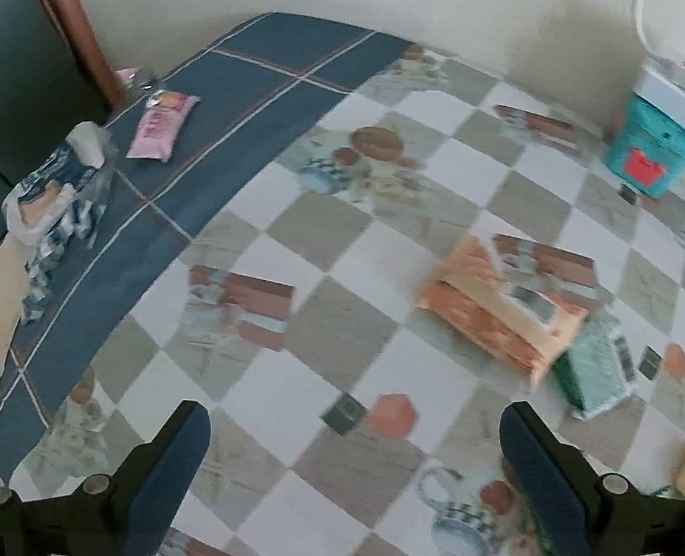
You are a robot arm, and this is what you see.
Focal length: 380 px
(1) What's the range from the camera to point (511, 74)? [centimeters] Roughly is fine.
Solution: 38 cm
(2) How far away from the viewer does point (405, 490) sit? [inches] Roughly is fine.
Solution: 8 in
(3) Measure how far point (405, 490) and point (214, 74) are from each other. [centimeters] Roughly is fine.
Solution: 51 cm
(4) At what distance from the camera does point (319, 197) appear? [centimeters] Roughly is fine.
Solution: 31 cm
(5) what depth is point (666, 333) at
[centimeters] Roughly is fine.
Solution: 23 cm
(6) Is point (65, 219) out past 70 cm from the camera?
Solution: no
